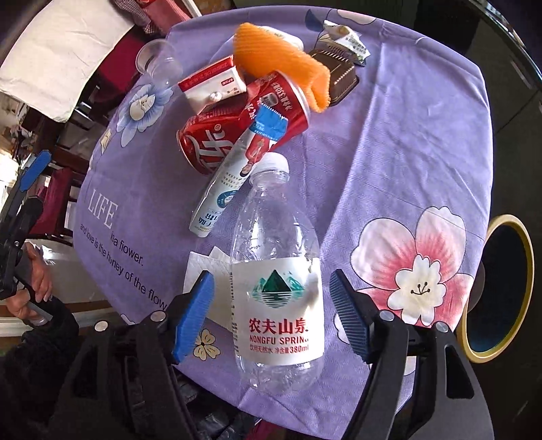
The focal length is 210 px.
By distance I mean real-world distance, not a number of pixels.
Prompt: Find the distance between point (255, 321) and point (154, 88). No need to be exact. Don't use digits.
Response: fifteen inches

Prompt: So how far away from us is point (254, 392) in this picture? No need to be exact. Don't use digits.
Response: six inches

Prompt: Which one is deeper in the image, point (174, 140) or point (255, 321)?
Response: point (174, 140)

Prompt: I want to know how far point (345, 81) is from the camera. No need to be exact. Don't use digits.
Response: seven inches

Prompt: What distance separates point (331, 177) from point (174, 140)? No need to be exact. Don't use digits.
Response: eight inches

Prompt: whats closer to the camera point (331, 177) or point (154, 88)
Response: point (331, 177)

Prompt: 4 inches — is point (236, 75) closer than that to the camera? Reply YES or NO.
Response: NO

